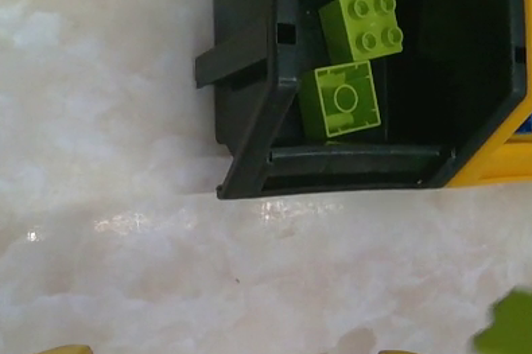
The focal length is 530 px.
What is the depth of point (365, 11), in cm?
25.2
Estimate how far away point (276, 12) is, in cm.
17.2
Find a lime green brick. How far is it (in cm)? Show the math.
Location: (337, 96)
Edge pixels: (300, 108), (374, 94)
Apparent size = sqrt((374 - 300)^2 + (108 - 94)^2) = 75 px
True size ≈ 3.7 cm
Distance = focal length * true size / apparent size = 530 * 3.7 / 75 = 26.1 cm
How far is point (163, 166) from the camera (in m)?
0.238
